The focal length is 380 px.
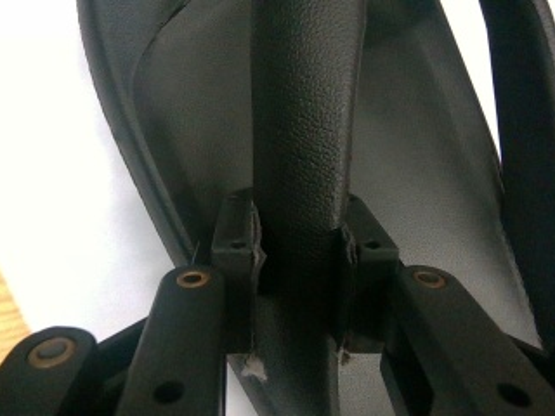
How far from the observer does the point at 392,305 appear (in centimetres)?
7.4

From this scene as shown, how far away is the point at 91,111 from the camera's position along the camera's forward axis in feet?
0.441

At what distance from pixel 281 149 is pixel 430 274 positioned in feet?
0.125

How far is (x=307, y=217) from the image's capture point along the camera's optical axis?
80 millimetres

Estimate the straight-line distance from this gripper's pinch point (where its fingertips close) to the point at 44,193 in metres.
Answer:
0.091

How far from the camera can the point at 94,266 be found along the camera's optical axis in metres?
0.135

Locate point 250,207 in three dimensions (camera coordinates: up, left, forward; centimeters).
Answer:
(0.0, 0.6, 8.8)

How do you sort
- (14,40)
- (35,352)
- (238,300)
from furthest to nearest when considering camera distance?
1. (14,40)
2. (238,300)
3. (35,352)

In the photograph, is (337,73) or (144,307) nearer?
(337,73)

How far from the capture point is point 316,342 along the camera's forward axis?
85 mm

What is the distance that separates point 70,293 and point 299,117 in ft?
0.368

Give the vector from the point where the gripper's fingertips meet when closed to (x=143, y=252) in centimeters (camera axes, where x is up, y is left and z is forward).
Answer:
(-0.9, 5.2, 2.4)

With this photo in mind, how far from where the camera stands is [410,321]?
2.59 inches

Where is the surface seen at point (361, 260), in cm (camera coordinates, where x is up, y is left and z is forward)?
(-1.0, -1.6, 7.5)

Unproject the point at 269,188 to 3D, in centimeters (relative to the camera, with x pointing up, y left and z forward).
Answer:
(0.4, 0.2, 8.1)

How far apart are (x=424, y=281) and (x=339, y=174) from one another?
27mm

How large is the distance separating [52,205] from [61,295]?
0.034 meters

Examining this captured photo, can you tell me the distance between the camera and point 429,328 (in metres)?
0.060

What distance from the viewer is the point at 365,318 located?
0.079 metres

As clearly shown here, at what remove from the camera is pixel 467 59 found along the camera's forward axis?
154 millimetres

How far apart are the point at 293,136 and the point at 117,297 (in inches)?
3.91

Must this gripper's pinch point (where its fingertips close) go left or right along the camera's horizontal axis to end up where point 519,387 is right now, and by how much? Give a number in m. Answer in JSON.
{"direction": "right", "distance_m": 0.029}

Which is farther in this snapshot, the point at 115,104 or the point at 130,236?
the point at 130,236

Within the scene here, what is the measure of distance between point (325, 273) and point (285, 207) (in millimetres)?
17

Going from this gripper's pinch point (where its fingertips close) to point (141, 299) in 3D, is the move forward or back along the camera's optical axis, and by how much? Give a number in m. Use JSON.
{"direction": "forward", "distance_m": 0.024}

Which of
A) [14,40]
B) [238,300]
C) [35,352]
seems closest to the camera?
[35,352]

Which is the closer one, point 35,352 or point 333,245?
point 35,352
